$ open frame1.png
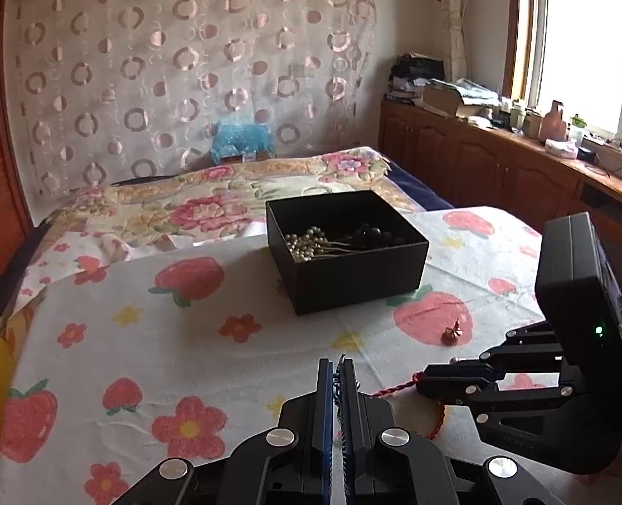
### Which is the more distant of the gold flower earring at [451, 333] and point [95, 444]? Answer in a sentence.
Between the gold flower earring at [451, 333] and point [95, 444], the one lying at greater depth is the gold flower earring at [451, 333].

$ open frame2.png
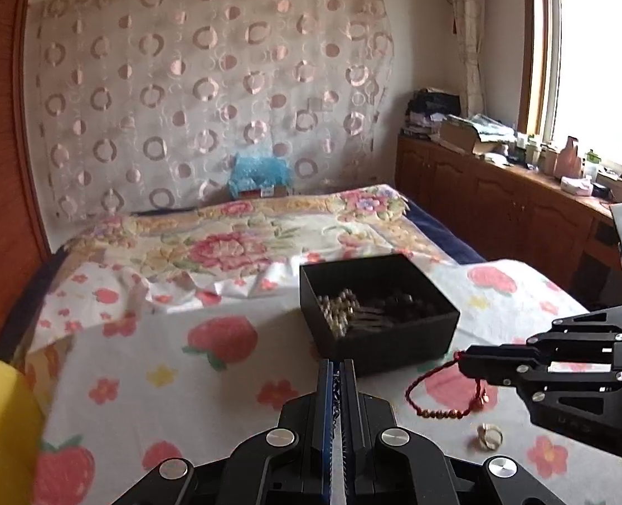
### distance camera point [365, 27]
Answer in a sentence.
Point [365, 27] sits 1.860 m from the camera.

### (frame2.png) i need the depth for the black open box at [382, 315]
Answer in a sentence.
The distance from the camera to the black open box at [382, 315] is 0.342 m.

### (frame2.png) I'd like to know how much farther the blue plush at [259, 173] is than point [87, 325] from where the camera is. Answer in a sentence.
The additional distance from the camera to the blue plush at [259, 173], beyond point [87, 325], is 1.382 m.

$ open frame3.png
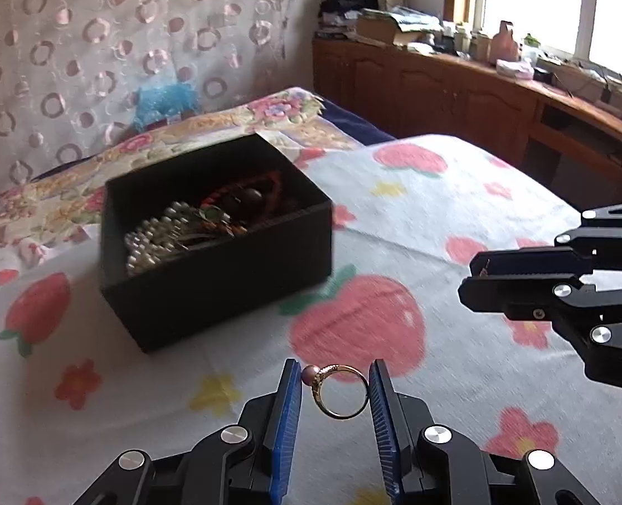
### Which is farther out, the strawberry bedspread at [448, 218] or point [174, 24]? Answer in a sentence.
Measured from the camera, the farther of the strawberry bedspread at [448, 218] and point [174, 24] is point [174, 24].

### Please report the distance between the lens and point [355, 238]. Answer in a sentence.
In this image, the depth of point [355, 238] is roughly 0.246 m.

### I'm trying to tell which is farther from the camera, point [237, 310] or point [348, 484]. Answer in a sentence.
Between point [237, 310] and point [348, 484], the more distant from the lens is point [237, 310].

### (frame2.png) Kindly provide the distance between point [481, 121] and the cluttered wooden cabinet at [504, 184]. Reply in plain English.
Straight-line distance, point [481, 121] to the cluttered wooden cabinet at [504, 184]: 0.499 m.

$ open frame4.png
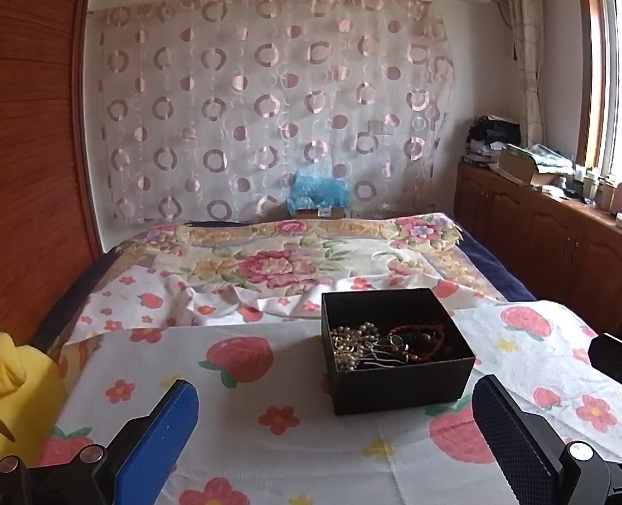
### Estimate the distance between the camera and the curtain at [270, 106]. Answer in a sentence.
The distance from the camera to the curtain at [270, 106] is 1.932 m.

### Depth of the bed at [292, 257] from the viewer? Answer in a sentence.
The camera depth at the bed at [292, 257] is 1.249 m.

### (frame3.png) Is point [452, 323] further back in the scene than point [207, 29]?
No.

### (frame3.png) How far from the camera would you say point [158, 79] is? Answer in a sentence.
The estimated depth of point [158, 79] from the camera is 1.653 m.

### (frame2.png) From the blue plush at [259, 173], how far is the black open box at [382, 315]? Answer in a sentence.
The straight-line distance between the blue plush at [259, 173] and the black open box at [382, 315] is 1.855 m.

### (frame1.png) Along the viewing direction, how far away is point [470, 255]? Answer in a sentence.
In camera coordinates, point [470, 255] has a depth of 0.387 m.

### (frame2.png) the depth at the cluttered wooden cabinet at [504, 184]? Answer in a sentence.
Judging by eye, the cluttered wooden cabinet at [504, 184] is 1.465 m from the camera.

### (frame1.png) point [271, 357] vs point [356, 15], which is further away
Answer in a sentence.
Between point [271, 357] and point [356, 15], the object deeper in the scene is point [356, 15].

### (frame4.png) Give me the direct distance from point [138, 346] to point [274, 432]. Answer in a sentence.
The vector from point [138, 346] to point [274, 432] has a length of 0.210 m.

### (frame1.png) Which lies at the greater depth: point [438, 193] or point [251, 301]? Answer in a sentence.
Ranking point [438, 193] and point [251, 301] by depth, the farther comes out as point [438, 193].

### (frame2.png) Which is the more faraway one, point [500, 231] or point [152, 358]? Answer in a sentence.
Depth comparison of point [500, 231] and point [152, 358]: the farther is point [500, 231].

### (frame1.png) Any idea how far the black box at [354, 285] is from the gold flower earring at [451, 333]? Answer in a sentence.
The black box at [354, 285] and the gold flower earring at [451, 333] are 0.096 m apart.

